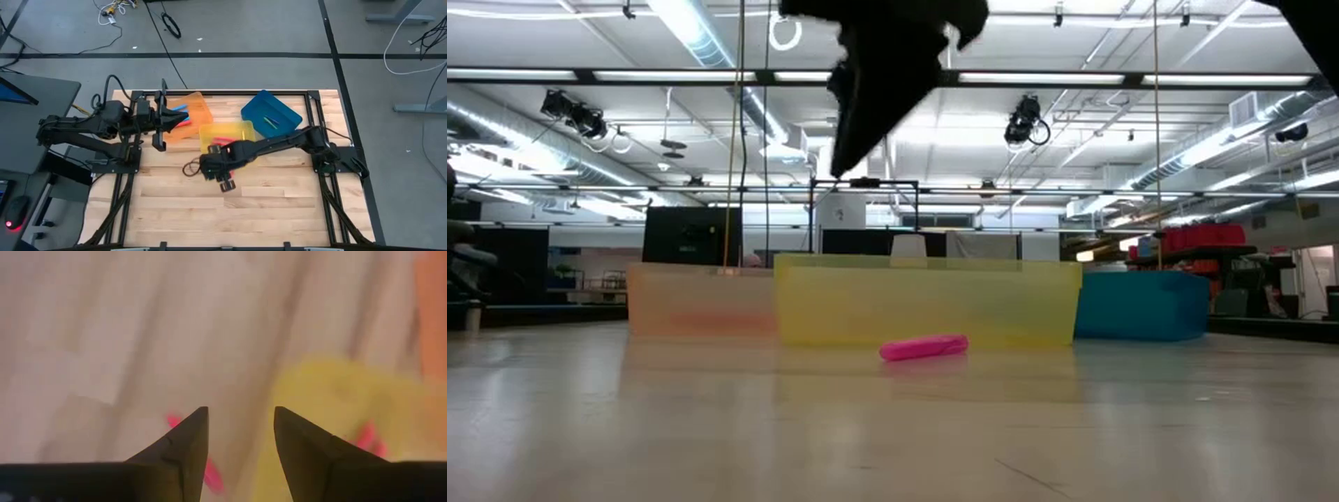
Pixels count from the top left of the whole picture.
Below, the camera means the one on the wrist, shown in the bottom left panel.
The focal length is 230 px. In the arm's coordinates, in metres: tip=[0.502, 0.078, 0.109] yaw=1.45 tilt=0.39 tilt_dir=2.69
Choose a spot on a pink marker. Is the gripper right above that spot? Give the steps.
Pink marker: pixel (211, 475)
Spot straight below the gripper: (216, 396)
Offset right in the picture ≈ -0.005 m
Offset up in the picture ≈ -0.078 m
Picture right, in the arm's axes = (cos(yaw), sin(yaw)) = (cos(1.45), sin(1.45)) = (0.121, 0.993)
Picture up, in the arm's axes = (-sin(yaw), cos(yaw)) = (-0.993, 0.121)
Move = offset right × picture right + offset up × picture up = -0.005 × (0.121, 0.993) + (-0.078) × (-0.993, 0.121) = (0.077, -0.014) m
New position = tip + move = (0.502, 0.078) + (0.077, -0.014) = (0.579, 0.064) m
Distance to move = √(0.077² + (-0.014)²) = 0.078 m
Lined up (within 0.02 m)? 0.078 ≥ 0.02, so no
